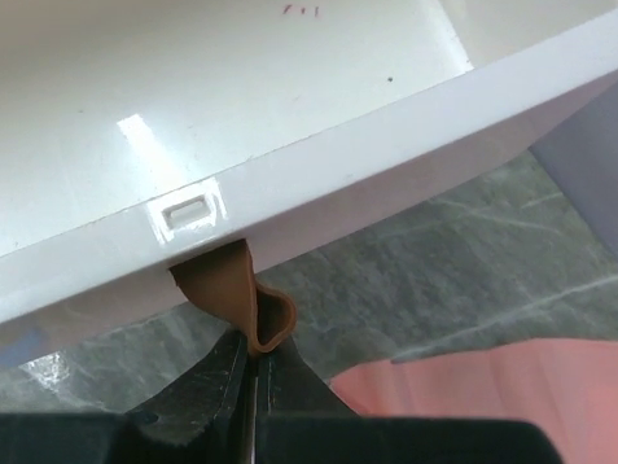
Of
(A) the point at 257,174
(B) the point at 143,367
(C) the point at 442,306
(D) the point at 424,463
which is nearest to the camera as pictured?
(D) the point at 424,463

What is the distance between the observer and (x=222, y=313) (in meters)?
0.120

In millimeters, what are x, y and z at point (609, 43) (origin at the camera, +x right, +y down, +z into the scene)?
(63, -39, 112)

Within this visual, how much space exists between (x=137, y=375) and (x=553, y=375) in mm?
258

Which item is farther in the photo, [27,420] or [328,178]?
[328,178]

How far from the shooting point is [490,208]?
35.6 centimetres

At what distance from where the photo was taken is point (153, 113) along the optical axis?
0.183 m

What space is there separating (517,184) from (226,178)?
0.306m

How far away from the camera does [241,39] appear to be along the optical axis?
0.190m

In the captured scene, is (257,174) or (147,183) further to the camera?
(147,183)

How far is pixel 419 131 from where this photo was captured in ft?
0.347

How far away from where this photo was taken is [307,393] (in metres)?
0.085

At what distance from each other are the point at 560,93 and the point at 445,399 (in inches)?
9.73

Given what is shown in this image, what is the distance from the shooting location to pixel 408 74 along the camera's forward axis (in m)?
0.194

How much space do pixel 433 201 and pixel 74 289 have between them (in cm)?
29.0

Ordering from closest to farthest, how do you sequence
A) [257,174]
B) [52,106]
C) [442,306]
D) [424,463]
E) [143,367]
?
[424,463] < [257,174] < [52,106] < [143,367] < [442,306]

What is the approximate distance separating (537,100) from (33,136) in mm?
160

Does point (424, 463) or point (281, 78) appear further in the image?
point (281, 78)

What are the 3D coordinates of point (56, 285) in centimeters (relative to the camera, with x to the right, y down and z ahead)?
(-5.0, 1.1, 9.7)

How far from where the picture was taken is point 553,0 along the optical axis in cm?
15.6

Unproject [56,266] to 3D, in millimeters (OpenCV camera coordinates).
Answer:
(-50, 7, 98)

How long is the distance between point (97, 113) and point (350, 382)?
8.34 inches

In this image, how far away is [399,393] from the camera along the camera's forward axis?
0.997 ft
